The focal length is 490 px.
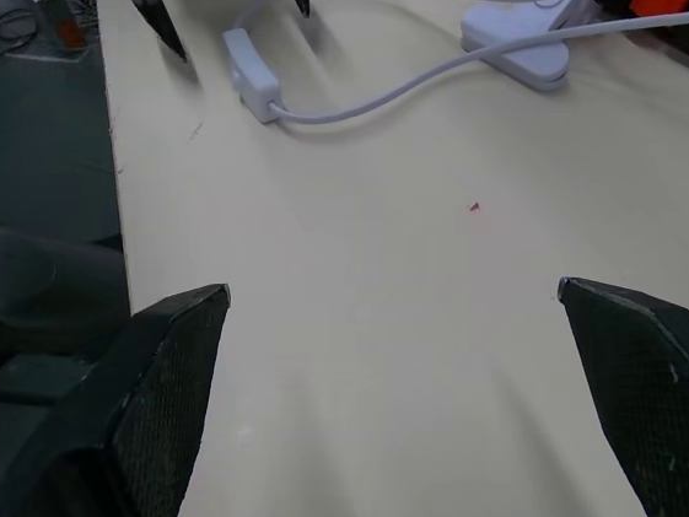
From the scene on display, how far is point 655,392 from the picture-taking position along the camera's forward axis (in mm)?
71

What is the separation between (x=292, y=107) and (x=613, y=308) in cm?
22.6

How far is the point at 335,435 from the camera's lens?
181 mm

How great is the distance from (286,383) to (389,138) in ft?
0.471

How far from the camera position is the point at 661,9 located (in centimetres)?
29.0

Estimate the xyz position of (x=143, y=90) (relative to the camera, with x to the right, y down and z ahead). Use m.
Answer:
(-0.118, -0.098, 0.281)

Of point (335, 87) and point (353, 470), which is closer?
point (353, 470)

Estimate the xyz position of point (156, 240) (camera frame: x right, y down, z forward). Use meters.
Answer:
(-0.088, -0.009, 0.228)

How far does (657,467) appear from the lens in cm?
7.1

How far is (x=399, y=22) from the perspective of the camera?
31.9 centimetres

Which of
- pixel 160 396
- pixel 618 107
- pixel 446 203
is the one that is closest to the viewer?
pixel 160 396

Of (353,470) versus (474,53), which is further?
(474,53)

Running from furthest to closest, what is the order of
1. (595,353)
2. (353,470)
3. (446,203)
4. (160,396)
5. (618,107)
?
(618,107)
(446,203)
(353,470)
(595,353)
(160,396)

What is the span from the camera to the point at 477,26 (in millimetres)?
293

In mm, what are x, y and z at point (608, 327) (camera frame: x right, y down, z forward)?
(47, 12, 85)

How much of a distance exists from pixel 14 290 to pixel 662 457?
37.5 centimetres

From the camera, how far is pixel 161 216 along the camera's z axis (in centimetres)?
23.5

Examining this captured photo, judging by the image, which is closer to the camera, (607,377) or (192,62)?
(607,377)

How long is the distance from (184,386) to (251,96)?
8.34 inches

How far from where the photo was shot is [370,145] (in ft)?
0.853

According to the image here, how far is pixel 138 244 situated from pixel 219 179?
0.168 feet

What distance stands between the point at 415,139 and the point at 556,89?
3.89 inches

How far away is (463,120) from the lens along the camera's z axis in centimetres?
27.2
